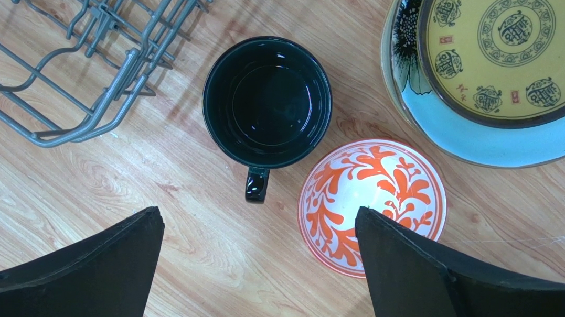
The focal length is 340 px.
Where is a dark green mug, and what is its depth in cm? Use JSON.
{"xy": [267, 101], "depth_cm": 30.6}
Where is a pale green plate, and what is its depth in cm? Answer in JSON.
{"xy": [480, 146], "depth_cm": 27.3}
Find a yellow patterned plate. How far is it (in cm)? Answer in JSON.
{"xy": [511, 44], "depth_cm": 26.2}
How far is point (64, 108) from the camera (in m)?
0.330
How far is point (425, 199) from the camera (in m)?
0.277
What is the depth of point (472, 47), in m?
0.266
